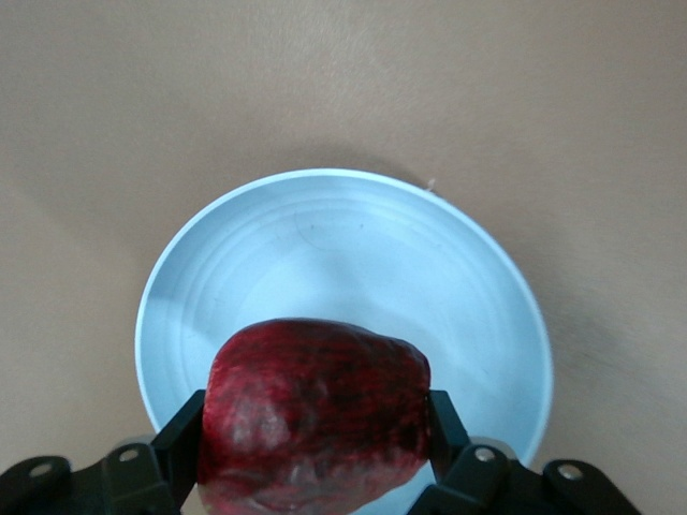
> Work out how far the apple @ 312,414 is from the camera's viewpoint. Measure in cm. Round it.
11 cm
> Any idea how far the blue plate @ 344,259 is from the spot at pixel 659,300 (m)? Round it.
0.15 m
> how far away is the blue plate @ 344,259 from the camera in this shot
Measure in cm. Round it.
21 cm
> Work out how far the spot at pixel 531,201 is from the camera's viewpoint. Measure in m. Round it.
0.19 m
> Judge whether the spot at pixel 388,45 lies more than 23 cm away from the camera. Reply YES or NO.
NO
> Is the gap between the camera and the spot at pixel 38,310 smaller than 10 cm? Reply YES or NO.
NO
